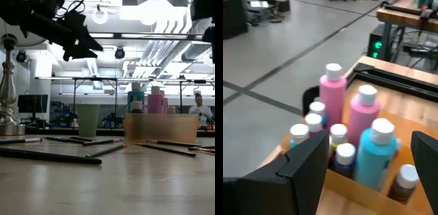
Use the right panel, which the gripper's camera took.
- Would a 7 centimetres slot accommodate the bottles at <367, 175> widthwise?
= Yes
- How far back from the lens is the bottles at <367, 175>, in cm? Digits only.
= 27.6
